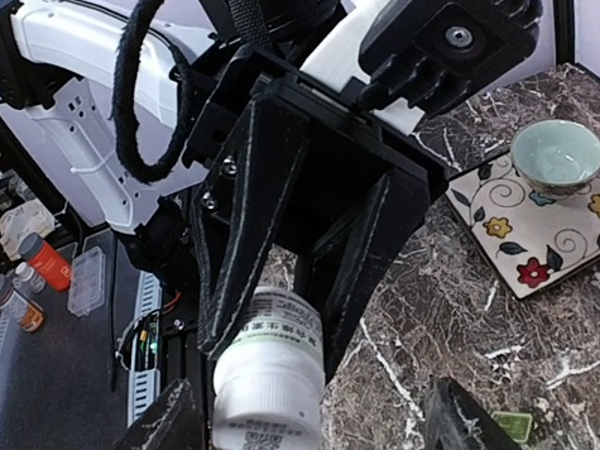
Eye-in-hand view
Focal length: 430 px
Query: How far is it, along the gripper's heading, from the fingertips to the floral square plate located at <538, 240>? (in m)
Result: About 0.320 m.
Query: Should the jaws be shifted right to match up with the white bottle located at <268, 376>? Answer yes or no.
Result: no
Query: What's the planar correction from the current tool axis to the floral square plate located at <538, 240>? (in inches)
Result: Move 10.3 in to the right and 6.7 in down.
